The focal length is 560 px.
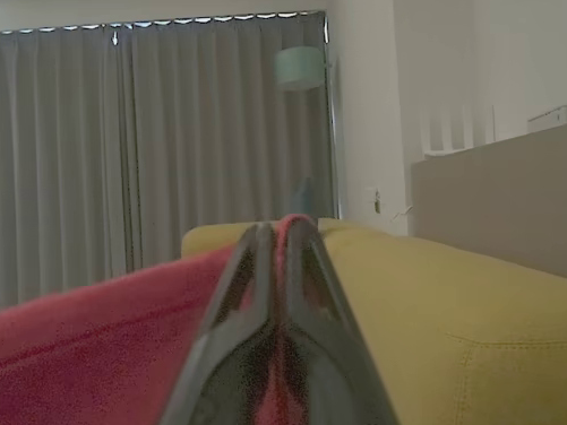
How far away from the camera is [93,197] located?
374.9 cm

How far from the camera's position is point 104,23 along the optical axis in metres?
3.725

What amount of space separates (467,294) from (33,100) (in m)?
3.722

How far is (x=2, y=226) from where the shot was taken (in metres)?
3.735

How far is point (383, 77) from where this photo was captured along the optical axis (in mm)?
2075

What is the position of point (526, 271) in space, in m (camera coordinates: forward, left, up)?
(0.776, -0.335, -0.082)

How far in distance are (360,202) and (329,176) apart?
104.0cm

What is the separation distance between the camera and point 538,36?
4.698 ft

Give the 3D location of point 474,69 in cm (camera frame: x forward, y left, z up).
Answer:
(184.4, -63.2, 47.5)

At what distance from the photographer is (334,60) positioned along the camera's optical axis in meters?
3.472

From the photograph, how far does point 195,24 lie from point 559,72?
2926 millimetres

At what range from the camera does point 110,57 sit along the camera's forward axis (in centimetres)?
375.9

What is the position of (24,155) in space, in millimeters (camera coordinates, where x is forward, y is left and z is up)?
(3741, 1762, 389)

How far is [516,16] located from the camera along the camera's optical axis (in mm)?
1555

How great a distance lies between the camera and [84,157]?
3.750 metres

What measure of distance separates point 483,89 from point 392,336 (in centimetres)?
132.0

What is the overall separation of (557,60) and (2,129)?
3519mm
